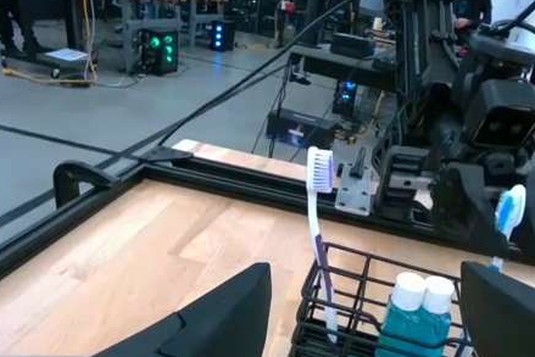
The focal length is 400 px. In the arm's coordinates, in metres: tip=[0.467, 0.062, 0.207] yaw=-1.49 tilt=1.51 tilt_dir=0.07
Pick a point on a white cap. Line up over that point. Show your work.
White cap: pixel (440, 289)
Spot straight below the gripper: below the image
Gap right in the image ≈ 0.091 m
Gap up in the image ≈ 0.151 m
Image right, in the arm's axes = (cos(yaw), sin(yaw)) = (cos(-1.49), sin(-1.49)) = (0.081, -0.997)
Image up, in the arm's axes = (-sin(yaw), cos(yaw)) = (0.997, 0.081)
Move = gap right × image right + gap up × image up = 0.091 × (0.081, -0.997) + 0.151 × (0.997, 0.081) = (0.158, -0.078) m
Target = tip + move = (0.467, 0.062) + (0.158, -0.078) = (0.625, -0.016) m
Length of the move = √(0.158² + (-0.078)²) = 0.176 m
Already lined up (within 0.02 m)? 0.176 ≥ 0.02, so no
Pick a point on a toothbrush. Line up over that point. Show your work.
Toothbrush: pixel (318, 157)
Spot straight below the gripper: below the image
Gap right in the image ≈ -0.013 m
Gap up in the image ≈ 0.149 m
Image right, in the arm's axes = (cos(yaw), sin(yaw)) = (cos(-1.49), sin(-1.49)) = (0.081, -0.997)
Image up, in the arm's axes = (-sin(yaw), cos(yaw)) = (0.997, 0.081)
Move = gap right × image right + gap up × image up = -0.013 × (0.081, -0.997) + 0.149 × (0.997, 0.081) = (0.147, 0.025) m
Target = tip + move = (0.467, 0.062) + (0.147, 0.025) = (0.614, 0.087) m
Length of the move = √(0.147² + 0.025²) = 0.149 m
Already lined up (within 0.02 m)? 0.149 ≥ 0.02, so no
